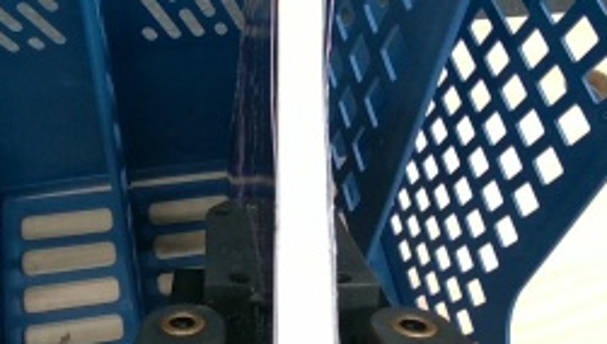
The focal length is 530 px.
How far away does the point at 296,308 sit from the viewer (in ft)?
0.225

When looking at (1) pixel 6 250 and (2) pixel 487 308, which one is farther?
(1) pixel 6 250

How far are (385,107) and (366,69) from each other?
0.73 inches

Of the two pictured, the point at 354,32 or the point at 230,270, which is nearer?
the point at 230,270

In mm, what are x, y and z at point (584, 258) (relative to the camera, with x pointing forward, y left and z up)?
(403, -198, -63)

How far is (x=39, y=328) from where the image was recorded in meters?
0.287

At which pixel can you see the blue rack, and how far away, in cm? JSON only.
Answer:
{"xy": [76, 110], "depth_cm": 26.5}

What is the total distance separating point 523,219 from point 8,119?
0.250 metres

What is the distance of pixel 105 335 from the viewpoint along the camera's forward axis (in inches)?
11.61

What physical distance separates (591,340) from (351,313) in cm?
35.5

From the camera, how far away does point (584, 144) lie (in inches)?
8.18

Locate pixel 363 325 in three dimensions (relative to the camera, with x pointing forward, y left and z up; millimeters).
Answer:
(82, -9, -24)

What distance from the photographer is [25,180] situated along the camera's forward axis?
31.0 centimetres

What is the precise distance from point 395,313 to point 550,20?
0.179 meters

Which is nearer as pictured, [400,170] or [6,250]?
[400,170]

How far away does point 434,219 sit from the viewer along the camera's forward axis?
1.010ft

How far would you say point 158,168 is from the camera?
0.342m

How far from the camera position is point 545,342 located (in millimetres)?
364
